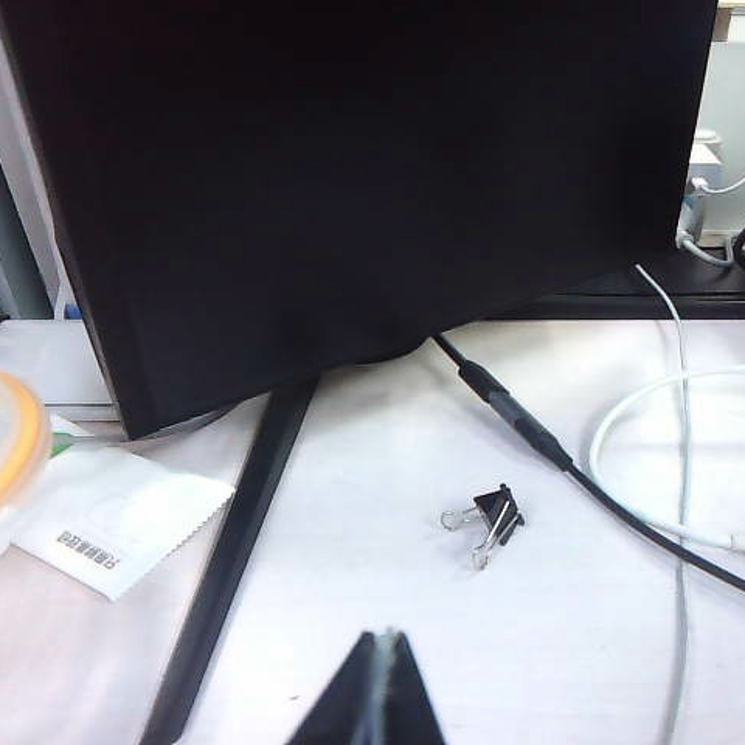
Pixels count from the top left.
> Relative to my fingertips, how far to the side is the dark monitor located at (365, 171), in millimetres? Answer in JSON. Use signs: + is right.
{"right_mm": -33}
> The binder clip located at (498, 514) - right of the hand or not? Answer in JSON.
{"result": true}
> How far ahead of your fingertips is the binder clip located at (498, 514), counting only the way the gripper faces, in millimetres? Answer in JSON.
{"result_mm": 175}
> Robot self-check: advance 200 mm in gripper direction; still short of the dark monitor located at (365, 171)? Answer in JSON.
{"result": true}
